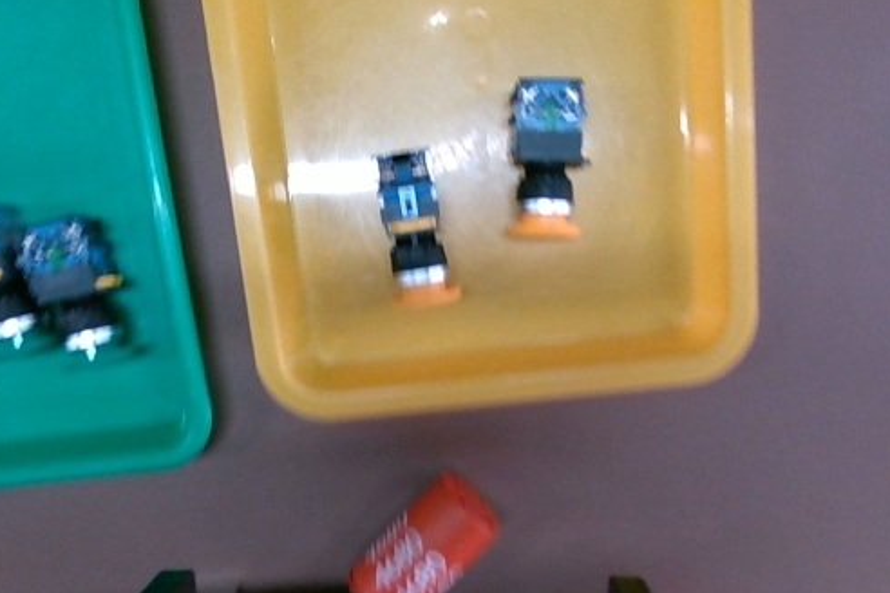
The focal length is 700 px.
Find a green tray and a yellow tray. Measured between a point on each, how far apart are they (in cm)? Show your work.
Green tray: at (13, 87), depth ≈ 36.5 cm
Yellow tray: at (380, 28), depth ≈ 36.4 cm
Difference across the image ≈ 19.6 cm
Depth difference = 36.5 - 36.4 = 0.1 cm
Distance = sqrt(difference across the image^2 + depth difference^2) = sqrt(19.6^2 + 0.1^2) = 19.6 cm
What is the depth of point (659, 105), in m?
0.374
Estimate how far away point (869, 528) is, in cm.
42.2
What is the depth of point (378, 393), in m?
0.377
